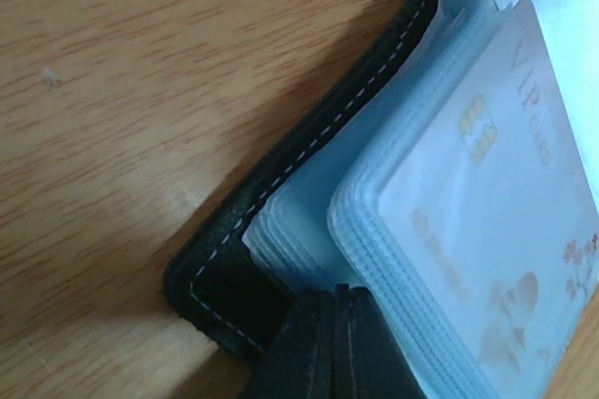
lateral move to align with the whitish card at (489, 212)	Right 3 centimeters
